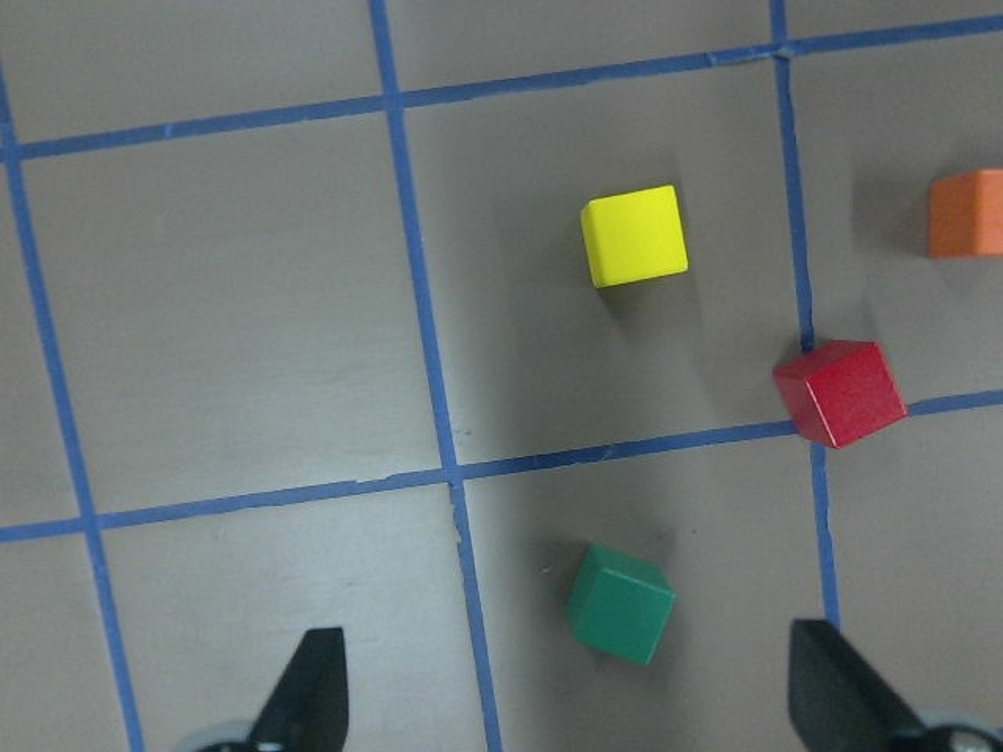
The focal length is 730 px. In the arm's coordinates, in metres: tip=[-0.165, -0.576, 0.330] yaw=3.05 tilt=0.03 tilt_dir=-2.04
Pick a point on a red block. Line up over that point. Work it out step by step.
Red block: pixel (837, 390)
Where the gripper would land: (518, 426)
Gap right in the picture ≈ 0.194 m
Gap up in the picture ≈ 0.027 m
Picture right, in the arm's axes = (cos(yaw), sin(yaw)) = (cos(3.05), sin(3.05)) = (-0.996, 0.091)
Picture up, in the arm's axes = (-sin(yaw), cos(yaw)) = (-0.091, -0.996)
Move = gap right * picture right + gap up * picture up = 0.194 * (-0.996, 0.091) + 0.027 * (-0.091, -0.996) = (-0.196, -0.009) m
New position = tip + move = (-0.165, -0.576) + (-0.196, -0.009) = (-0.361, -0.585) m
Distance to move = sqrt((-0.196)^2 + (-0.009)^2) = 0.196 m
Lined up to begin with (within 0.02 m)? 0.196 >= 0.02, so no
